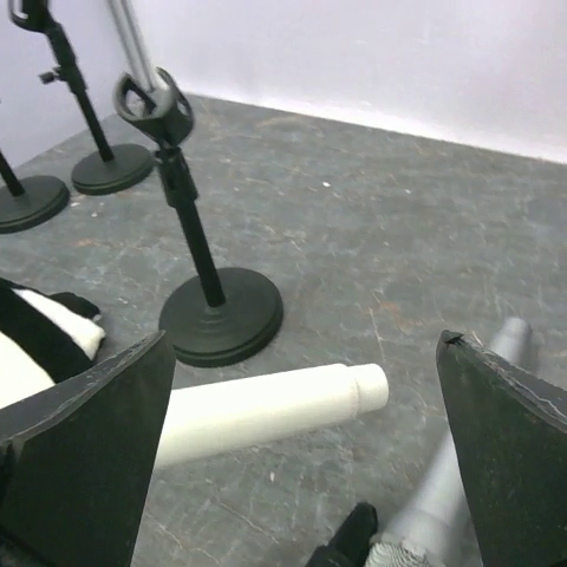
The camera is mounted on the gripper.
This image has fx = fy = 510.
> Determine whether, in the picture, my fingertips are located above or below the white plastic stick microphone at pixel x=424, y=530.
above
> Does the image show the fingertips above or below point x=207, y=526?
above
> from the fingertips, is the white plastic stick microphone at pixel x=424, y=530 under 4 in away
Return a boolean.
false
